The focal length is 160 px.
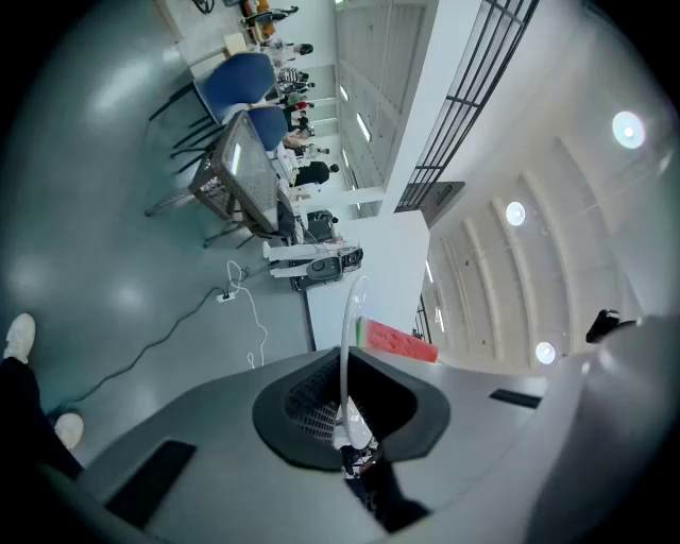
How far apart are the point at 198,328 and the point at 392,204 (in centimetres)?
433.7

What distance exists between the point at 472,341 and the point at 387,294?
5.378 metres

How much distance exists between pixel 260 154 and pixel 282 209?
23.26 inches

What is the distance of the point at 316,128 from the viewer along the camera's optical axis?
6059mm

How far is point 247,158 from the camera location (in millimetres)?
751

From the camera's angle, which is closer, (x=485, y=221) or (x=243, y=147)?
(x=243, y=147)

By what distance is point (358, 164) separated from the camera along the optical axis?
5.771 meters

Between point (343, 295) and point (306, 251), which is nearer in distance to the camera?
point (306, 251)

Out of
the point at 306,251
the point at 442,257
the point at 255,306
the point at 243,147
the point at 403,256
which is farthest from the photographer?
the point at 442,257

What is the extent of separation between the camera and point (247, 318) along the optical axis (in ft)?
4.897

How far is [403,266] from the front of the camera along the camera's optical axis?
4.034 metres

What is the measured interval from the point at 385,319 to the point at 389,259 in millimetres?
1509

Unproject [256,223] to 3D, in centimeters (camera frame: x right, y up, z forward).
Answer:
(-61.0, 32.3, 104.1)

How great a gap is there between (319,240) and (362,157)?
3832mm

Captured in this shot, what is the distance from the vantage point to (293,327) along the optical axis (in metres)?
2.743

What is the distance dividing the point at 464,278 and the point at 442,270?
4.922ft

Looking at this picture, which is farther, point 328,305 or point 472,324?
point 472,324

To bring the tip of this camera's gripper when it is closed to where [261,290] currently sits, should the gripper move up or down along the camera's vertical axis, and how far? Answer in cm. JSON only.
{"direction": "down", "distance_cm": 22.5}

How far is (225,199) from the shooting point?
104.1 centimetres

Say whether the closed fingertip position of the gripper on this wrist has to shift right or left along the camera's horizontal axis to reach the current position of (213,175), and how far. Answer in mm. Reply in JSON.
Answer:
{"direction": "left", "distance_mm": 610}

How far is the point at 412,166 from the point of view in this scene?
8.610 feet

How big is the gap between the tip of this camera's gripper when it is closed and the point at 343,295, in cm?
379.6

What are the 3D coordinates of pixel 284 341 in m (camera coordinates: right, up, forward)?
(-0.876, -1.090, 2.218)

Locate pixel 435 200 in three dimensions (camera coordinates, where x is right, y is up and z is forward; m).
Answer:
(3.872, 2.892, 5.921)

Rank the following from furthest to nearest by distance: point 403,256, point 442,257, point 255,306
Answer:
1. point 442,257
2. point 403,256
3. point 255,306

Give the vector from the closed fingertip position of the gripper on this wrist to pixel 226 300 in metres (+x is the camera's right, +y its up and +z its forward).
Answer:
(-1.012, -0.217, 1.099)

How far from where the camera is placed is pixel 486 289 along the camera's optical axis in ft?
15.085
